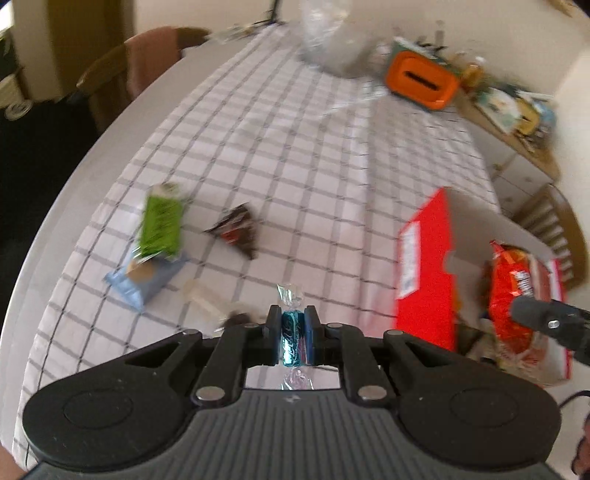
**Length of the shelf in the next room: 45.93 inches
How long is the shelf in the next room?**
The shelf in the next room is 45.93 inches long.

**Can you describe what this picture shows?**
A black gripper is over a table with a checked cloth, where several wrapped snacks lie near an open red box, with wooden chairs and a cluttered cabinet in the background.

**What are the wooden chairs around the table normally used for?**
Sitting on

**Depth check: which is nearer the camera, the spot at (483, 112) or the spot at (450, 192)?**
the spot at (450, 192)

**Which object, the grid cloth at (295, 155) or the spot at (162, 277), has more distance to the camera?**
the grid cloth at (295, 155)

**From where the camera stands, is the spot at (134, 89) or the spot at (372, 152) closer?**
the spot at (372, 152)

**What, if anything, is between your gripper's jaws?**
A shiny blue wrapped item

